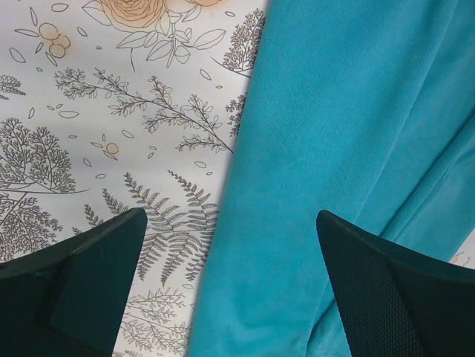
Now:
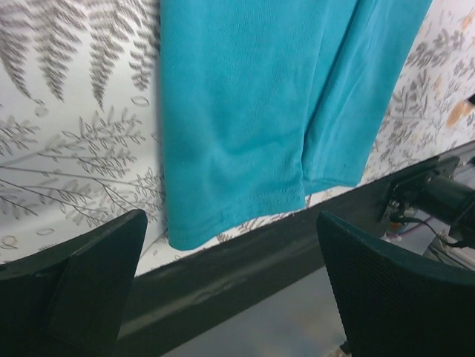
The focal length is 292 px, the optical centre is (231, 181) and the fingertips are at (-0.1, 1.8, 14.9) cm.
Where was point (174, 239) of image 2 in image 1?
out of view
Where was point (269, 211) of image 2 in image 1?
out of view
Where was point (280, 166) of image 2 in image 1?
[287, 344]
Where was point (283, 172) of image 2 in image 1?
[288, 350]
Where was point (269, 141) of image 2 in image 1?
[280, 324]
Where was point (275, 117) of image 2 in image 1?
[287, 310]
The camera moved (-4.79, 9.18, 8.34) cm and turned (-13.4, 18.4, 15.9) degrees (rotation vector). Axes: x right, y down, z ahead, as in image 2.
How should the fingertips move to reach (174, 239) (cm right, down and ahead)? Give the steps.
In image 1: out of view, so can't triangulate
Depth ~ 19.9 cm
Right of the camera = (x - centre x) * depth / focal length = (174 - 231) * 19.9 / 292 = -3.9 cm
Down from the camera = (y - centre y) * depth / focal length = (239 - 181) * 19.9 / 292 = 4.0 cm
From the fingertips = (right, down, depth) - fingertips = (-3.9, 4.0, 19.9) - (-0.1, 1.8, 14.9) = (-3.8, 2.2, 5.0) cm
Would the fingertips close on that exact spot? no
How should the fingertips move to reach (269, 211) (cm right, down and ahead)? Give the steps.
In image 1: out of view, so can't triangulate
Depth ~ 23.3 cm
Right of the camera = (x - centre x) * depth / focal length = (269 - 231) * 23.3 / 292 = 3.0 cm
Down from the camera = (y - centre y) * depth / focal length = (211 - 181) * 23.3 / 292 = 2.4 cm
From the fingertips = (right, down, depth) - fingertips = (3.0, 2.4, 23.3) - (-0.1, 1.8, 14.9) = (3.1, 0.6, 8.4) cm
Would the fingertips close on that exact spot? no
